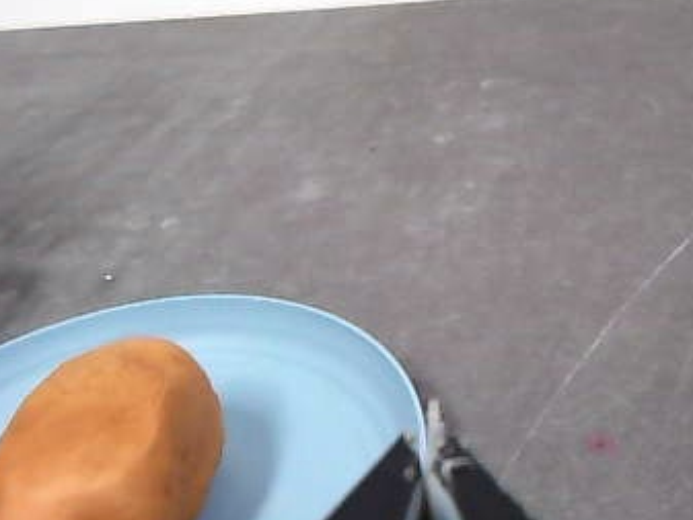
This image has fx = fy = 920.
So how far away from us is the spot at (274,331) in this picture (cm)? 35.9cm
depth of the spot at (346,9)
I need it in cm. 77.8cm
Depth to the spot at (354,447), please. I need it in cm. 31.2cm
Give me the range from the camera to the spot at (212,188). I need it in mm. 518mm
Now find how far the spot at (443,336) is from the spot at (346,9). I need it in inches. 18.8in
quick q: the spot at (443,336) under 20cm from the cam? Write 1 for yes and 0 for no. 0
